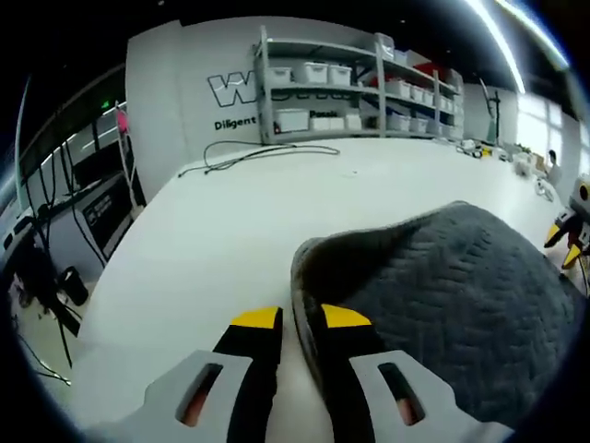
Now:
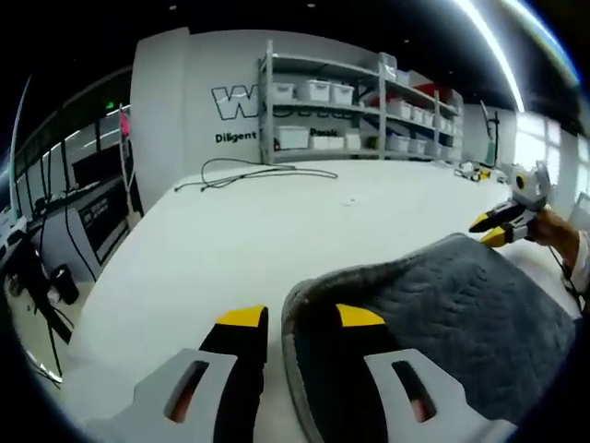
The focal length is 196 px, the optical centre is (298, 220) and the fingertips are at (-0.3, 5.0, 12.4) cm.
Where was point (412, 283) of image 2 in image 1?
[420, 243]
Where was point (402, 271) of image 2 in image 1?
[409, 229]
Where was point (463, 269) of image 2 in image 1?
[468, 232]
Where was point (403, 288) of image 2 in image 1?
[411, 247]
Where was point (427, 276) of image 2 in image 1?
[433, 237]
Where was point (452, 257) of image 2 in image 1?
[456, 220]
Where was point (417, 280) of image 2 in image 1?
[424, 240]
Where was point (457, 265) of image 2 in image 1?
[462, 228]
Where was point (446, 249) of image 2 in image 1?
[450, 213]
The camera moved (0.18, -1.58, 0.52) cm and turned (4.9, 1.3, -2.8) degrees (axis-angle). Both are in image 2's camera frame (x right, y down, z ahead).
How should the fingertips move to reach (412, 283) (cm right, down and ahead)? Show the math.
Same point in image 1: (420, 243)
Lens distortion: too large to triangulate
Estimated depth ~ 15.8 cm
Right of the camera ~ 11.0 cm
Down from the camera ~ 6.1 cm
Offset = (right, down, depth) - fingertips = (11.0, 6.1, 15.8) - (-0.3, 5.0, 12.4) = (11.3, 1.1, 3.4) cm
Would the fingertips close on that exact spot? no
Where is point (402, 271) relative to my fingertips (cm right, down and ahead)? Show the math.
Same point in image 1: (409, 229)
Lens distortion: too large to triangulate
Estimated depth ~ 16.9 cm
Right of the camera ~ 10.3 cm
Down from the camera ~ 5.1 cm
Offset = (right, down, depth) - fingertips = (10.3, 5.1, 16.9) - (-0.3, 5.0, 12.4) = (10.6, 0.1, 4.5) cm
Would the fingertips close on that exact spot? no
